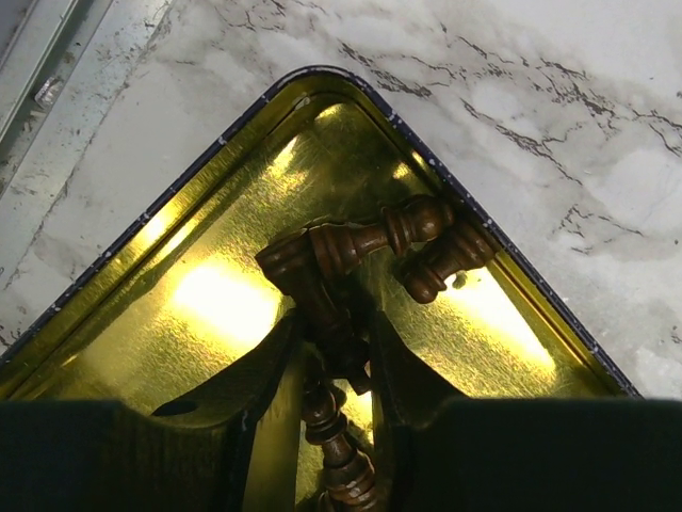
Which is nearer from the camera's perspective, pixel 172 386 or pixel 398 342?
pixel 398 342

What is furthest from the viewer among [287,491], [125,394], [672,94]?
[125,394]

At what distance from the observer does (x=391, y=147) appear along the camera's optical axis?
143mm

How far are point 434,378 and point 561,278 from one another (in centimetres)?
8.8

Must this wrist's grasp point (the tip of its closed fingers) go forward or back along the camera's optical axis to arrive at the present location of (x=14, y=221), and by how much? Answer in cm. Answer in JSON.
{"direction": "forward", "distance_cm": 2.4}

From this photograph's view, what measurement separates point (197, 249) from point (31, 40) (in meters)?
0.09

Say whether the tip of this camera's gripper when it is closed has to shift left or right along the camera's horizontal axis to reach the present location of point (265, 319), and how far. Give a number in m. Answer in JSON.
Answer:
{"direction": "left", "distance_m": 0.024}

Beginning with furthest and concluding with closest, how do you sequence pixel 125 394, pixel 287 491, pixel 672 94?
pixel 125 394 → pixel 672 94 → pixel 287 491

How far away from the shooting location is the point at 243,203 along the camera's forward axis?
0.15 meters

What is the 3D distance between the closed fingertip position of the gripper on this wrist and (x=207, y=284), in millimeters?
45

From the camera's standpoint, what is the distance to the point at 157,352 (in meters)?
0.16

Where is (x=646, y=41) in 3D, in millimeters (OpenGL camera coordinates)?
(93, 66, -137)

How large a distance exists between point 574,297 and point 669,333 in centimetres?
3.9

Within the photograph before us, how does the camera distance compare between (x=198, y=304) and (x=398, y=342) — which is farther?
(x=198, y=304)

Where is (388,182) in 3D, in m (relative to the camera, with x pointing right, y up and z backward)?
(0.015, 0.023, -0.145)

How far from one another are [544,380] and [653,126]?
9.2 centimetres

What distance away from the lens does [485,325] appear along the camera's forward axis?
0.513ft

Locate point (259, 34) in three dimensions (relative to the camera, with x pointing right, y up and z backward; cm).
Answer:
(-2.4, 6.6, -13.8)

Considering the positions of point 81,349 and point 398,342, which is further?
point 81,349

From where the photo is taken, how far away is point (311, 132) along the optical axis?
0.14 m

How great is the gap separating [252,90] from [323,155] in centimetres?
2.9

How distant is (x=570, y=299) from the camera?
156 mm

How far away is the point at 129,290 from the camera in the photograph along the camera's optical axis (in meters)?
0.15

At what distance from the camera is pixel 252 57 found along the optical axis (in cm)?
14.0

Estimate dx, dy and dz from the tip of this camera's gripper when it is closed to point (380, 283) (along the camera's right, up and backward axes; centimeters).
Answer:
(1.4, 1.2, -0.4)

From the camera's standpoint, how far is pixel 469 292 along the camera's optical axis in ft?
0.51

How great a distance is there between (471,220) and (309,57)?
69 mm
